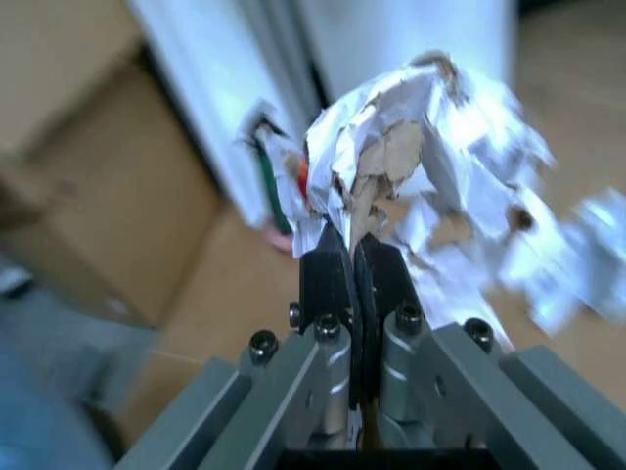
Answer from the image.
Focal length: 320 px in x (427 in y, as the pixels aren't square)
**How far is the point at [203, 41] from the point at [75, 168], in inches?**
12.6

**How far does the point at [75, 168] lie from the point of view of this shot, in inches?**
24.6

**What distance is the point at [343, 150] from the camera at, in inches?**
4.8

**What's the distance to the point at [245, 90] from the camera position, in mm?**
696

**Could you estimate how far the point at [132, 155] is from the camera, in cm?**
71.8

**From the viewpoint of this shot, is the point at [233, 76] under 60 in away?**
yes

